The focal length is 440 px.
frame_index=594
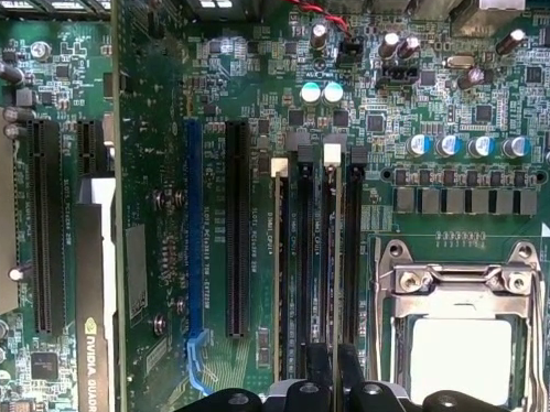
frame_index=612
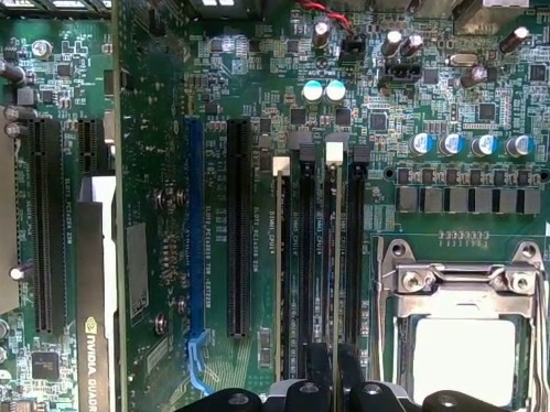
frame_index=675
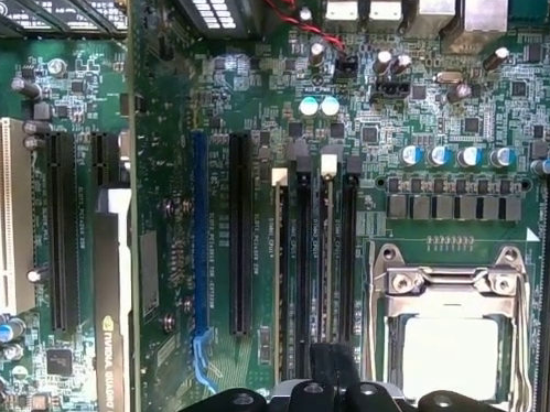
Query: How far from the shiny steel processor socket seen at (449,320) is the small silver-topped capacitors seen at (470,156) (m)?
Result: 0.073 metres
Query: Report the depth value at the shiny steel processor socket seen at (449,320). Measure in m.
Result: 0.189 metres
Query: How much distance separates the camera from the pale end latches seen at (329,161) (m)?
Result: 0.179 metres
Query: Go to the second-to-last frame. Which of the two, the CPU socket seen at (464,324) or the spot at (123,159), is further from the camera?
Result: the CPU socket seen at (464,324)
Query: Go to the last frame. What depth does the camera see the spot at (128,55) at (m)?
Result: 0.128 metres
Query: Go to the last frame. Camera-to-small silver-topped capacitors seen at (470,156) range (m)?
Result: 0.186 metres
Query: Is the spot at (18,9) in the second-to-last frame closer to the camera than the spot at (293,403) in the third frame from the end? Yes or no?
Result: no
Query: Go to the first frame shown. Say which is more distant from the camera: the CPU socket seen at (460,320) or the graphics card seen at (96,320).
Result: the CPU socket
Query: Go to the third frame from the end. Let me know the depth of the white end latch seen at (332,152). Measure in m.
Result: 0.166 metres
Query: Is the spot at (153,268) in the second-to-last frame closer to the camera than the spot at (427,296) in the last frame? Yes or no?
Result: yes
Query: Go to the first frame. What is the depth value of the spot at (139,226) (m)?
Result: 0.129 metres
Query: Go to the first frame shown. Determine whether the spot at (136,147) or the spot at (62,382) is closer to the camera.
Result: the spot at (136,147)
